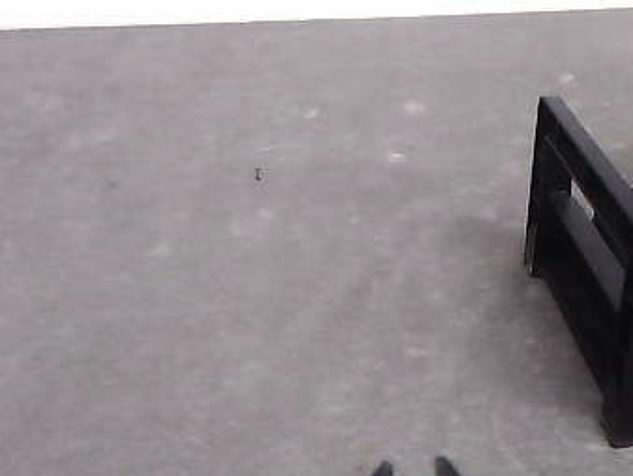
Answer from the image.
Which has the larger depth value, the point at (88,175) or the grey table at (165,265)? The point at (88,175) is further.
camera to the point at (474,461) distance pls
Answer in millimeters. It's roughly 276 mm from the lens.
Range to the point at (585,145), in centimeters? Looks like 30.5 cm.
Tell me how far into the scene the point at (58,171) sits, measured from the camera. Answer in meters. About 0.491 m.
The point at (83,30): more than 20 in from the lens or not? yes
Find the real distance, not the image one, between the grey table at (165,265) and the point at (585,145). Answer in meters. Roughly 0.197 m.
